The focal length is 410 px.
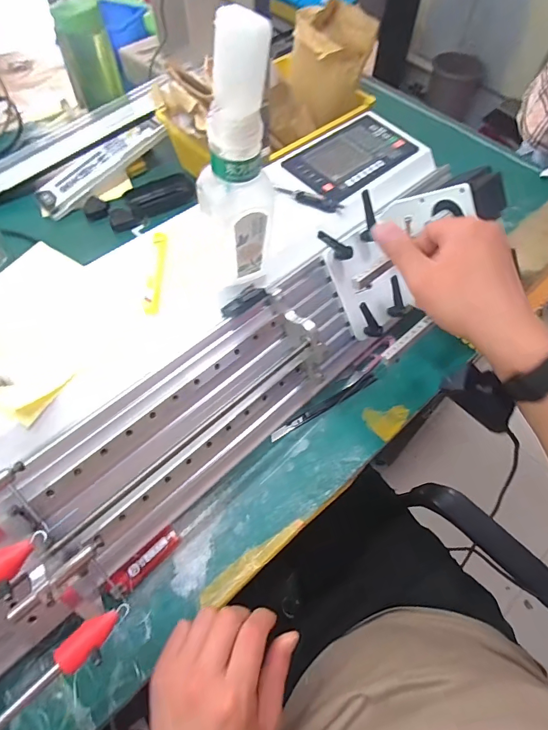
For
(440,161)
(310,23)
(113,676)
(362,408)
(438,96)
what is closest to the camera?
(113,676)

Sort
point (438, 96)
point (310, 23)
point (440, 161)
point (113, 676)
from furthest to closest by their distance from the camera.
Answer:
point (438, 96)
point (440, 161)
point (310, 23)
point (113, 676)

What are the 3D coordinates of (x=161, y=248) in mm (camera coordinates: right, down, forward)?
(-119, -123, 440)

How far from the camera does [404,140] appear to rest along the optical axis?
0.54m

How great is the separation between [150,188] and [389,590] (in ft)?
2.28

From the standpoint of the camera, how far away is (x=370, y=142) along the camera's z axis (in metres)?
0.54

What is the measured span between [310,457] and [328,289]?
19.7cm

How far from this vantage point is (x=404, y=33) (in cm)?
173.4

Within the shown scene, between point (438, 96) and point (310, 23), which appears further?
point (438, 96)

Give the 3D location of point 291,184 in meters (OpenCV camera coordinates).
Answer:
(0.021, -0.213, 0.484)

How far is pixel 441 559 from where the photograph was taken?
21.11 inches

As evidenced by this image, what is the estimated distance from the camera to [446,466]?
1.12 meters

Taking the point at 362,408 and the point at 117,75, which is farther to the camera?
the point at 117,75

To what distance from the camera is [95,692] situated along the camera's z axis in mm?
353

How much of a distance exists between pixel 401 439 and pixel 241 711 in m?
0.85

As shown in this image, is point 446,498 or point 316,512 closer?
point 316,512

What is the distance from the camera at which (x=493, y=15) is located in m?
1.75

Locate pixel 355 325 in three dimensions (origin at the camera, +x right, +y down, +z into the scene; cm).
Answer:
(9.9, -4.7, 48.6)

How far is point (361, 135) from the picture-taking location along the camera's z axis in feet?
1.78

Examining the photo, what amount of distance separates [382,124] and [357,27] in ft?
0.52

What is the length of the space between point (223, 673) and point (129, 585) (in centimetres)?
14.4

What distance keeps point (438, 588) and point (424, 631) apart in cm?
7.2

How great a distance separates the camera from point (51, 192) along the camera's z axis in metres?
0.66
